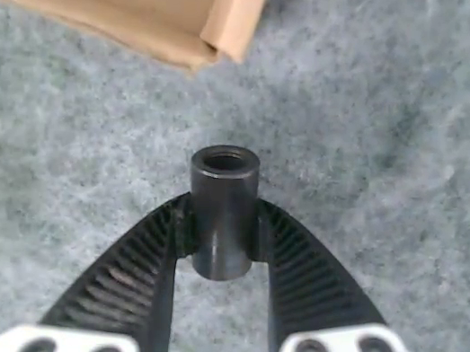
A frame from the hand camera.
- What's the range from the camera to the dark sleeve located at column 223, row 188?
(A) 10.4 cm (B) 16.5 cm
- (A)
- Please work out how wide the dark sleeve located at column 223, row 188 is. In centimeters, please.
- 1.7 cm
- How long is the dark sleeve located at column 223, row 188 physically?
(A) 2.3 cm (B) 3.8 cm
- (B)
